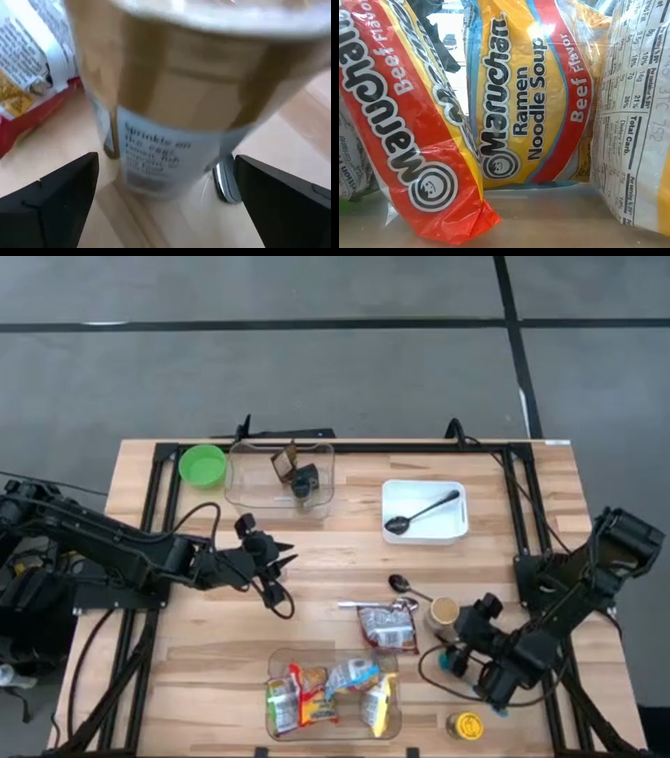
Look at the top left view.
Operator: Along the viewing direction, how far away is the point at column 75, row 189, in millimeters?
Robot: 77 mm.
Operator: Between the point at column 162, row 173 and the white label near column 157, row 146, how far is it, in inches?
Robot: 0.8 in.
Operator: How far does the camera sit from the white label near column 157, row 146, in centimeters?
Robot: 6.1 cm.
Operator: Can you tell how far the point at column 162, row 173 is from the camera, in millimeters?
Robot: 77 mm.
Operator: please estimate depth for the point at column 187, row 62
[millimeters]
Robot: 27 mm.
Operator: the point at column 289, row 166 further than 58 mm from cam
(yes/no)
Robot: Yes.
